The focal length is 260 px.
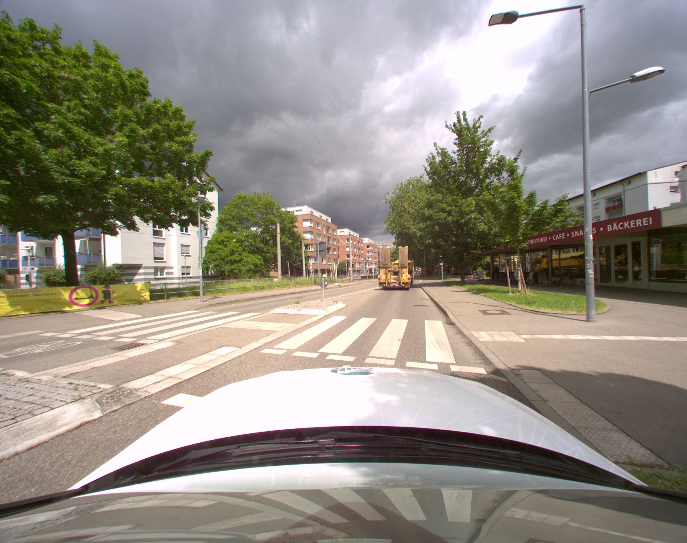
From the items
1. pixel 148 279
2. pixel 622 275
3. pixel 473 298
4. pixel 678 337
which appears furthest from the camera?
pixel 148 279

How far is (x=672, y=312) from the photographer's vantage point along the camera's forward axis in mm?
7701

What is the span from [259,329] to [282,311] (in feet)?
8.52

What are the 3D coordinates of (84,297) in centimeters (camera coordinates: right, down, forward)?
(-1063, 109, 1036)

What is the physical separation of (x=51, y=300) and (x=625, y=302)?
21676 mm

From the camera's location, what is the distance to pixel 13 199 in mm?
8375

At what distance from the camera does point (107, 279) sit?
24.7 meters

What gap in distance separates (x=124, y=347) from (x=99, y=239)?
29424 mm

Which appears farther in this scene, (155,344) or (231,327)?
(231,327)

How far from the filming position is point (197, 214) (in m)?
16.5

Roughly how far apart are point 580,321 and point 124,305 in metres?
16.8

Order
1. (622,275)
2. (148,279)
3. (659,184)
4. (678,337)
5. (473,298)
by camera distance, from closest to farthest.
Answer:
(678,337) → (473,298) → (622,275) → (148,279) → (659,184)

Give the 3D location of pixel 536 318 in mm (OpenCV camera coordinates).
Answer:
(5330, 1359, 7269)

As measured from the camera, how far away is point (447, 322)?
306 inches

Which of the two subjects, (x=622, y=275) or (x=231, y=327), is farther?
(x=622, y=275)

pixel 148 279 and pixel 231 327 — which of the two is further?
pixel 148 279

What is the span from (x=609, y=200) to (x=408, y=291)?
59999 millimetres

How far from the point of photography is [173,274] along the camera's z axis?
103 feet

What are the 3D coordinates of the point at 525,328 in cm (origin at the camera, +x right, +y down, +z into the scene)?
(439, 143, 636)

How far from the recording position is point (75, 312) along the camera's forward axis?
389 inches

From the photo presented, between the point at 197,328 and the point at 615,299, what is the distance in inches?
629

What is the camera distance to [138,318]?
923 centimetres

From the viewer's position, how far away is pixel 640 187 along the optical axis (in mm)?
45051
